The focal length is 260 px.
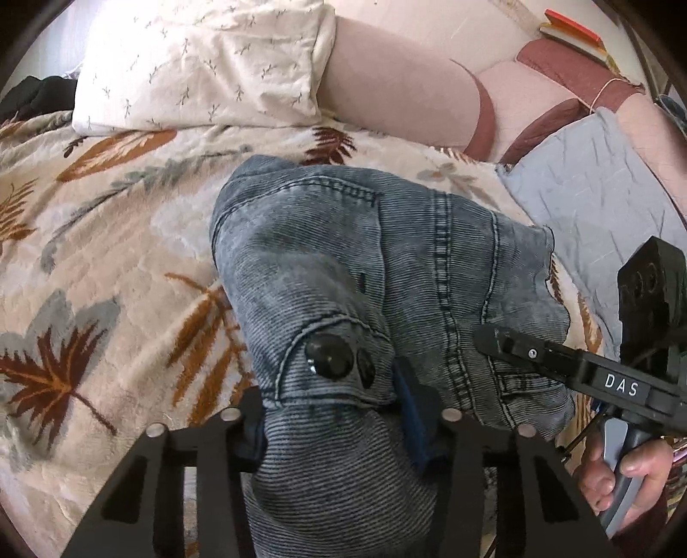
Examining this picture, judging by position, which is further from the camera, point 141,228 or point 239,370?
point 141,228

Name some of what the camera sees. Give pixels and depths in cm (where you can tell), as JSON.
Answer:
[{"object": "leafy blanket", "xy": [108, 241]}, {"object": "jeans", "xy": [352, 258], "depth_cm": 13.3}]

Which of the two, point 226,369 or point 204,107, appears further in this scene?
point 204,107

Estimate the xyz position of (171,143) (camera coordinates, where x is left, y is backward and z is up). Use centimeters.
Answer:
(18.9, -21.8, 17.1)

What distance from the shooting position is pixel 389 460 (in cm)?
7.1

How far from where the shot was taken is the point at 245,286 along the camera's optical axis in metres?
0.11

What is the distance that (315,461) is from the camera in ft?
0.22

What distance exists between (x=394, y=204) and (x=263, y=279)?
3.53 inches

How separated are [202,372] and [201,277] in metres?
0.06

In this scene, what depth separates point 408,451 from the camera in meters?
0.07

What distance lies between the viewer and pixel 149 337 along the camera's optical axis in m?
0.12

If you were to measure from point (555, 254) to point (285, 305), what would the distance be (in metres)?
0.52

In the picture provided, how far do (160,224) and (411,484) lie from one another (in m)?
0.21

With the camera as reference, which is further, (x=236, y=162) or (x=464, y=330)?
(x=236, y=162)

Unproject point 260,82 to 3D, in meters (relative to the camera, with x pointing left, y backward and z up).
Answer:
(0.091, -0.223, 0.247)

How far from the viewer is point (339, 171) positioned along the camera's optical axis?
0.468 ft

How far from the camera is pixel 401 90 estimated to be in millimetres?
348

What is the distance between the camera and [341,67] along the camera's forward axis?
0.30 metres
